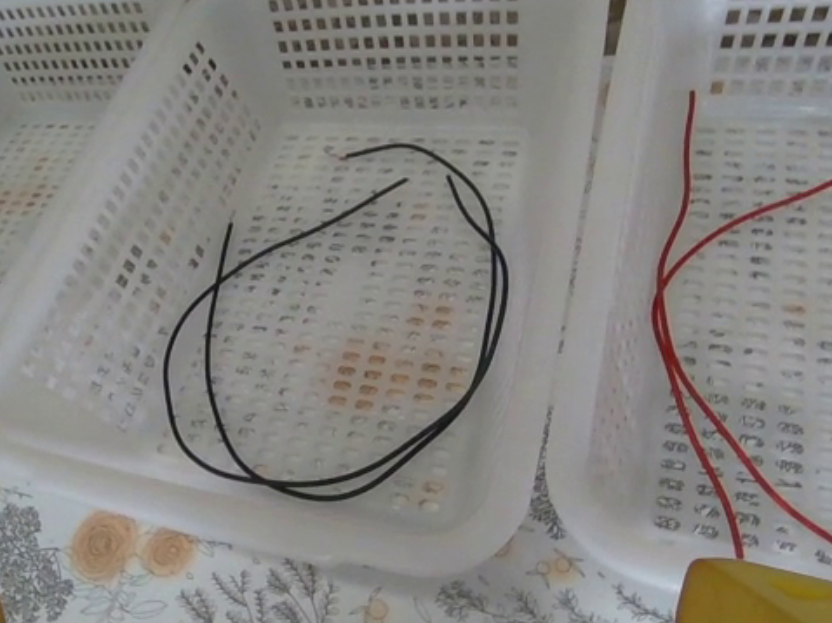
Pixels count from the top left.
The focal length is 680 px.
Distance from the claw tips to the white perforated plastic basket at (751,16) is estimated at 0.427m.
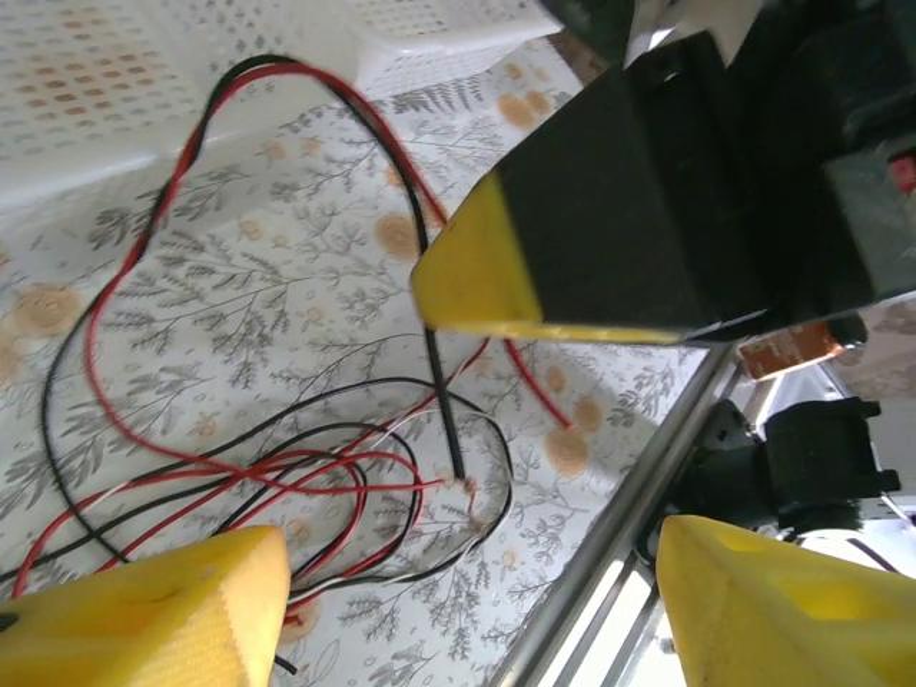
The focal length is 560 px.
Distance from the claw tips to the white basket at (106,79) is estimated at 0.382m.
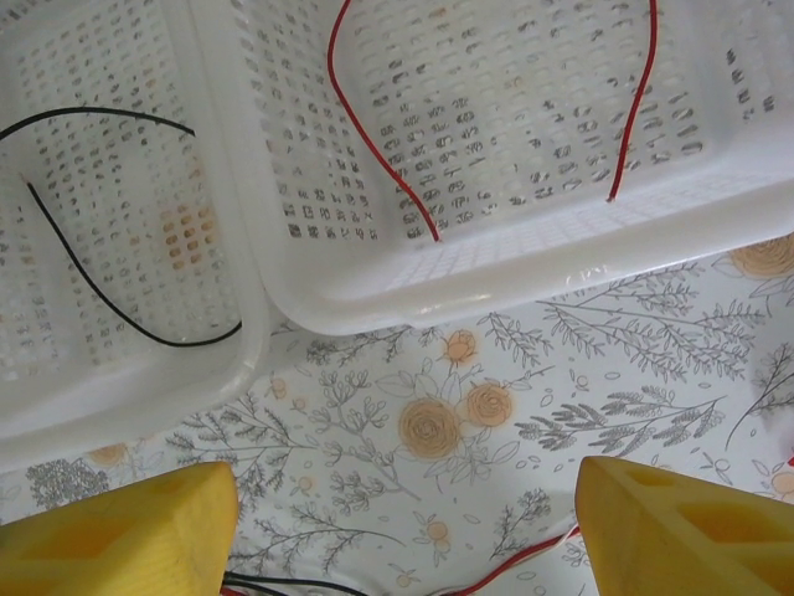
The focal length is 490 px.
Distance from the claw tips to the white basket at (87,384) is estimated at 0.371m.
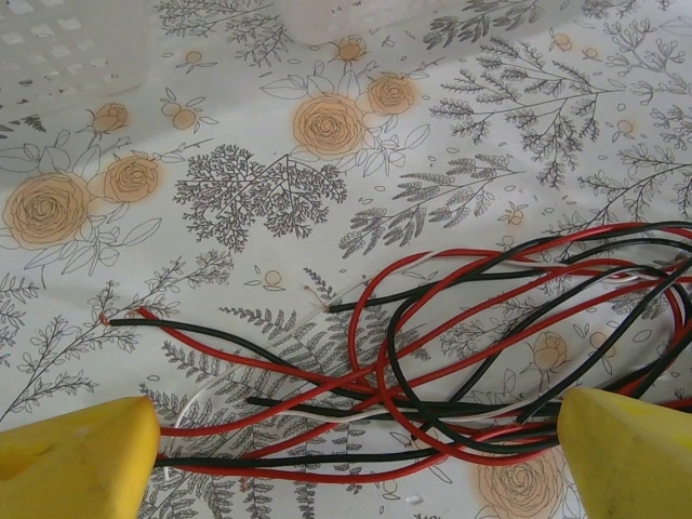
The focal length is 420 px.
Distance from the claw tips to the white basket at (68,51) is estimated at 0.192m.
